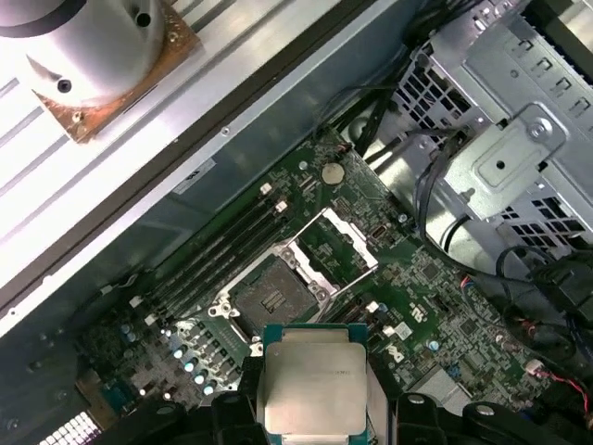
<question>how far away is the cpu cover located at <335, 248> from the camera in this shot</question>
<answer>~32.8 cm.</answer>
<question>From the camera, how far is the spot at pixel <291, 213>?</question>
<answer>~31.2 cm.</answer>
<question>How far is the spot at pixel <142, 91> away from the spot at pixel <80, 36>?</question>
<answer>~7.7 cm.</answer>
